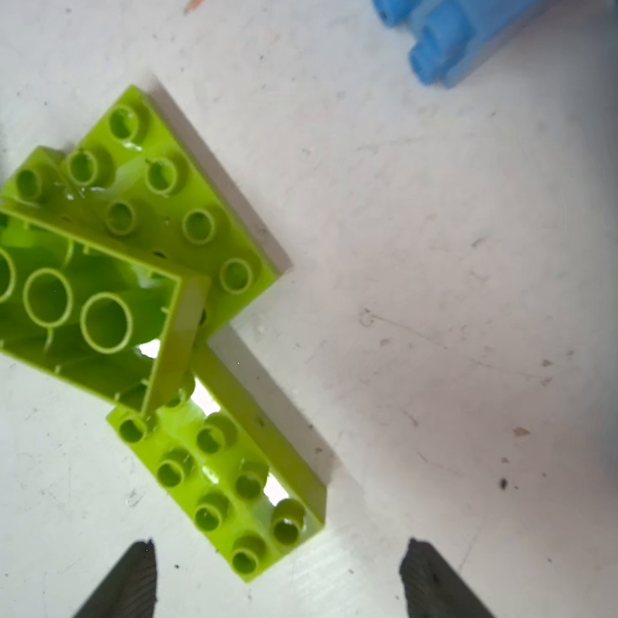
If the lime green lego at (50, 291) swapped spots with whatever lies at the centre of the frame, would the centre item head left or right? left
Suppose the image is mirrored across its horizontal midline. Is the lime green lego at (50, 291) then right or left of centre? left
